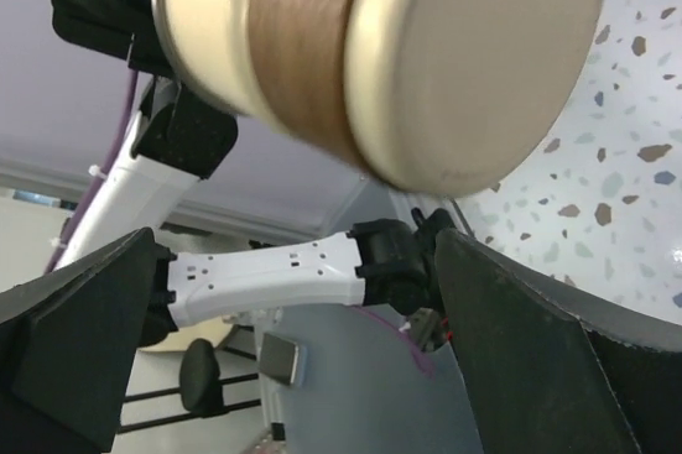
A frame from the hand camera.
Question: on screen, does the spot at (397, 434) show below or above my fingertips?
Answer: below

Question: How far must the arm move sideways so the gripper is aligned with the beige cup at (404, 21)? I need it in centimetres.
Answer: right by 1.7

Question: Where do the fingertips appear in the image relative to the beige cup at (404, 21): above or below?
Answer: below

